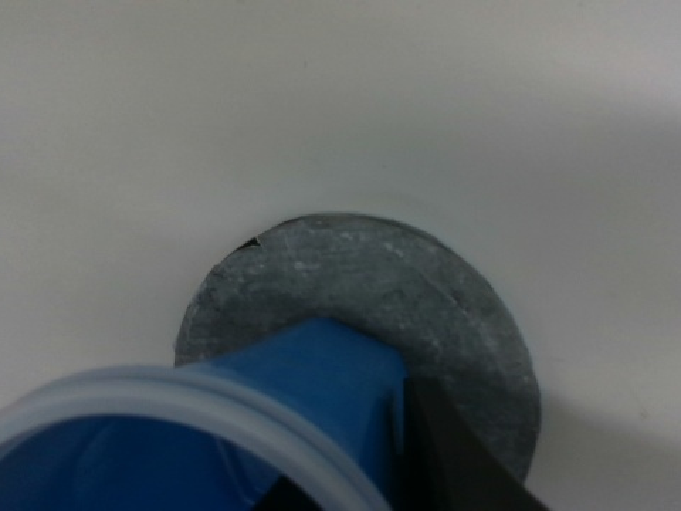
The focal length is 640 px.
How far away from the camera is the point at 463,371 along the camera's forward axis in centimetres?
14.4

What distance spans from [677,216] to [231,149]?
0.318 ft

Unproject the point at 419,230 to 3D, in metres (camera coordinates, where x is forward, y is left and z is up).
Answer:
(0.141, -0.017, 0.005)

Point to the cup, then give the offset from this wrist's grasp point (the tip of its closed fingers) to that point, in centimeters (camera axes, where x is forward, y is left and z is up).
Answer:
(298, 376), offset (1.7, 2.1, 0.6)

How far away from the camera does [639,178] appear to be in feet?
0.417

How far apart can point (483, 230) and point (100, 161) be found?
94 millimetres

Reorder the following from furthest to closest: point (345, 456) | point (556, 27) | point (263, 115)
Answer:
point (263, 115), point (556, 27), point (345, 456)

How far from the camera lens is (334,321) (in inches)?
5.92

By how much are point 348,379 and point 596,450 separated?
58 millimetres

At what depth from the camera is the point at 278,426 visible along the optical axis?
0.129 meters

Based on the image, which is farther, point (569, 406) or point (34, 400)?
point (34, 400)

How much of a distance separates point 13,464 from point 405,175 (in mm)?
121

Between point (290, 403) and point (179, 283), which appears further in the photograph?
point (179, 283)

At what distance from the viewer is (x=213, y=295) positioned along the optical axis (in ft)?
0.517

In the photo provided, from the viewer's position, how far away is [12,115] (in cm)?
16.5

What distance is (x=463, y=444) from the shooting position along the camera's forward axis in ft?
0.292

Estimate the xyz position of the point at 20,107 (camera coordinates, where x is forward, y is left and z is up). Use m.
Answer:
(0.164, 0.079, 0.037)

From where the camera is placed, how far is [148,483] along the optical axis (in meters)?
0.151

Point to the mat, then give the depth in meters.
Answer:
(383, 284), 0.145 meters
